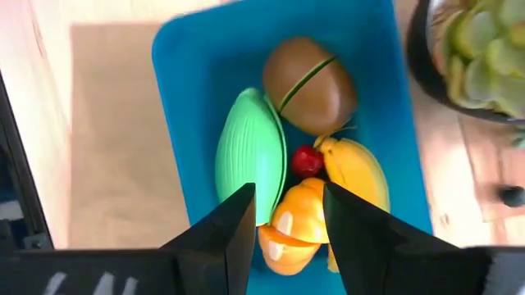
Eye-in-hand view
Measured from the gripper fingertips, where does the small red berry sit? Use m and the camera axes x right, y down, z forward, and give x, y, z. (0.015, -0.010, 0.075)
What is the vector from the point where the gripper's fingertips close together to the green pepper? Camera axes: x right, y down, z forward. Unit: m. (-0.022, -0.013, 0.055)
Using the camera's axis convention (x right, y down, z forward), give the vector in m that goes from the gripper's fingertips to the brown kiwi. (0.014, -0.056, 0.041)
